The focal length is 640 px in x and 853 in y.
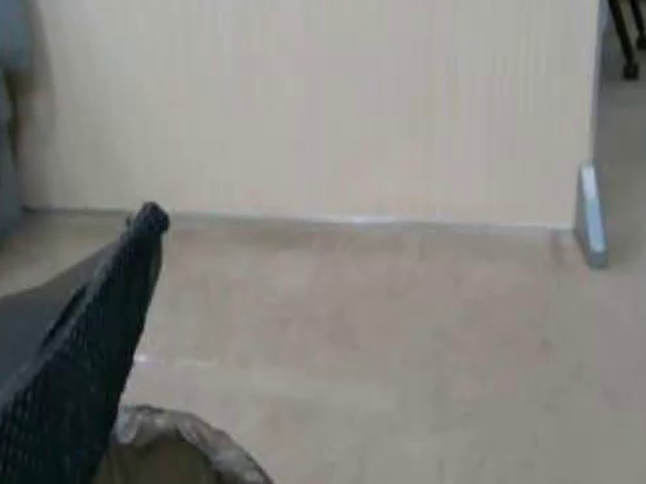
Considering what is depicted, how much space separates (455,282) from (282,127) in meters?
0.427

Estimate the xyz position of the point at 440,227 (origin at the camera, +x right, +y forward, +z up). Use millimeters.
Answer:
(240, 1287, 21)

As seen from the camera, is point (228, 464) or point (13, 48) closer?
point (228, 464)

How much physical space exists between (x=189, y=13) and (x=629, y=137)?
1.122m

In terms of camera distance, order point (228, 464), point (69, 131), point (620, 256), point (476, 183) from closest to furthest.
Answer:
point (228, 464) < point (620, 256) < point (476, 183) < point (69, 131)

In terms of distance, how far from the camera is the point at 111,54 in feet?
4.397

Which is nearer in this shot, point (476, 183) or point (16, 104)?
point (476, 183)

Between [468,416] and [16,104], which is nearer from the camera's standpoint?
[468,416]

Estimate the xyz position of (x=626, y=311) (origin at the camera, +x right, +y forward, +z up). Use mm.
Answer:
(498, 1010, -86)

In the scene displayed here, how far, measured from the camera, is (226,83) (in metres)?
1.306

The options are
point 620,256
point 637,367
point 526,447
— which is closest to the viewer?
point 526,447

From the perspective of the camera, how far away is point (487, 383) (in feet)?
2.951

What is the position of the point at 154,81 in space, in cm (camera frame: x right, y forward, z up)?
(-32.9, 133.5, 24.0)

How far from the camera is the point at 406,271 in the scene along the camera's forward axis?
1.162 m

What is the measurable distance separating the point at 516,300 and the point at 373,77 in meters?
0.423

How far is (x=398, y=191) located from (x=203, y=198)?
0.411 m

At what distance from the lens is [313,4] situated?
1.228 metres

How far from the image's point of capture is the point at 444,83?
1.216 metres

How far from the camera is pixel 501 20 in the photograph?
3.817ft

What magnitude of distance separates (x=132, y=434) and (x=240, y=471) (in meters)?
0.087

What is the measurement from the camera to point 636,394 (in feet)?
2.780

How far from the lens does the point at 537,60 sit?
3.838ft

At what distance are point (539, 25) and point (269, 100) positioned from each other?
527 millimetres
